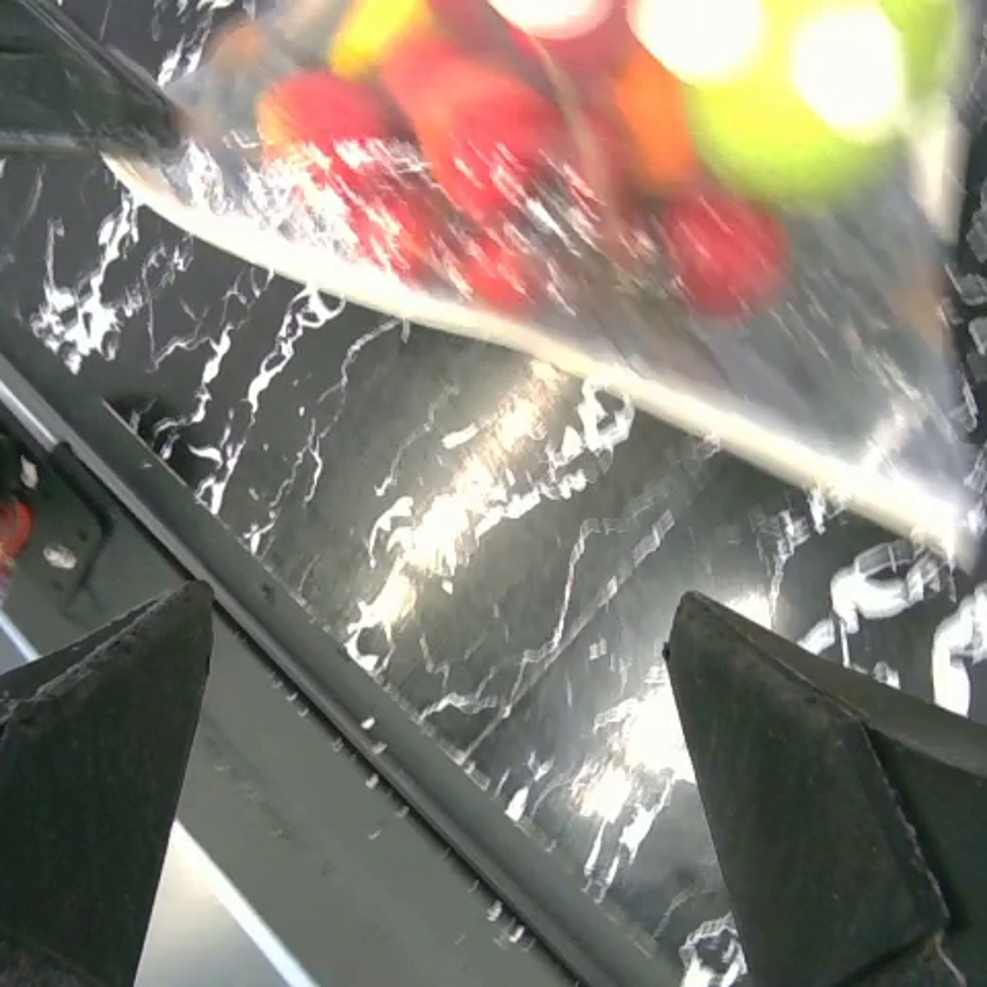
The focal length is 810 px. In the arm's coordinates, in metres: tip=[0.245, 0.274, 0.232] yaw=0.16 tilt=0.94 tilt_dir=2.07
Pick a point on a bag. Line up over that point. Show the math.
Bag: pixel (659, 196)
Going straight down, the gripper lands at: (650, 544)
Offset right in the picture: about 0.031 m
Offset up in the picture: about 0.093 m
Picture right, in the arm's axes = (cos(yaw), sin(yaw)) = (cos(0.16), sin(0.16)) = (0.987, 0.159)
Picture up, in the arm's axes = (-sin(yaw), cos(yaw)) = (-0.159, 0.987)
Move = offset right * picture right + offset up * picture up = 0.031 * (0.987, 0.159) + 0.093 * (-0.159, 0.987) = (0.016, 0.097) m
New position = tip + move = (0.245, 0.274) + (0.016, 0.097) = (0.261, 0.371) m
Distance to move = sqrt(0.016^2 + 0.097^2) = 0.098 m
Lined up before moving (within 0.02 m)? 0.098 >= 0.02, so no
